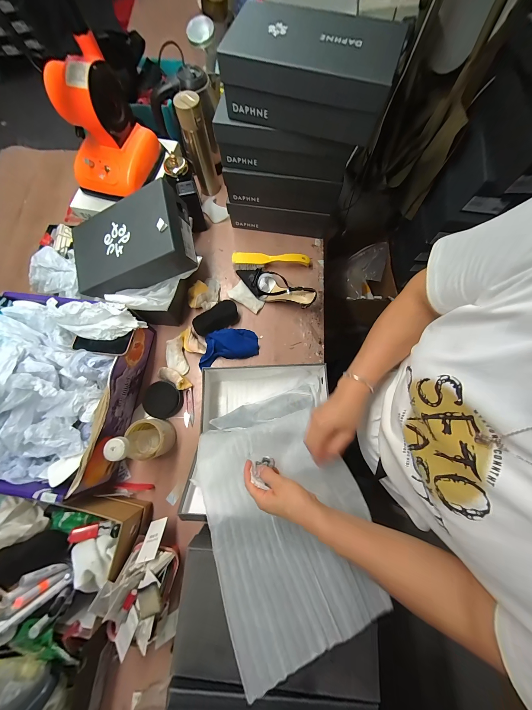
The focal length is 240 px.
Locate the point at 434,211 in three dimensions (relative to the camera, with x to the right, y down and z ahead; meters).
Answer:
(0.503, -0.429, 0.710)

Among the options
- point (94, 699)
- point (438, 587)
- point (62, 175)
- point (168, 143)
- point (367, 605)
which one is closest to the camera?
point (438, 587)

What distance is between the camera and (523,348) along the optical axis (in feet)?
0.593

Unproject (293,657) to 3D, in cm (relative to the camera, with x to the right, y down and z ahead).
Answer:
(3.2, 35.4, 27.8)

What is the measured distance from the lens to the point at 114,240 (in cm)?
56.3

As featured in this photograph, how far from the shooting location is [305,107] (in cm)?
43.2

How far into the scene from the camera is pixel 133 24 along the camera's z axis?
1228 millimetres

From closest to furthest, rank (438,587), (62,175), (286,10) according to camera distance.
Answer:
1. (438,587)
2. (286,10)
3. (62,175)

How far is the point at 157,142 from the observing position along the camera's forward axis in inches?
26.34

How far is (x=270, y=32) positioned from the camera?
40.8 centimetres

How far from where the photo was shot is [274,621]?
1.004ft

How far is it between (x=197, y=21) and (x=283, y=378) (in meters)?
1.103

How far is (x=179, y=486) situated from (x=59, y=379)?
1.220ft

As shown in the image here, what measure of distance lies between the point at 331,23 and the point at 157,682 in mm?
1258

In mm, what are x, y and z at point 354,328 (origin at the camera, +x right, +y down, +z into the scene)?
(465, -137, 1250)

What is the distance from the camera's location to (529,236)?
0.612 feet

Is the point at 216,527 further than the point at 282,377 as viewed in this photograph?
No

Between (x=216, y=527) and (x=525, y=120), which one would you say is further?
(x=525, y=120)

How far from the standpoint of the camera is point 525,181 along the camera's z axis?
0.541 meters

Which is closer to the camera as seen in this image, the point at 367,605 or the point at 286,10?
the point at 367,605

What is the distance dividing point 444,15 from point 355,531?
1.144 meters

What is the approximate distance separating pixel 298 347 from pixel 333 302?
46.4 cm

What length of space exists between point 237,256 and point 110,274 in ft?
1.084
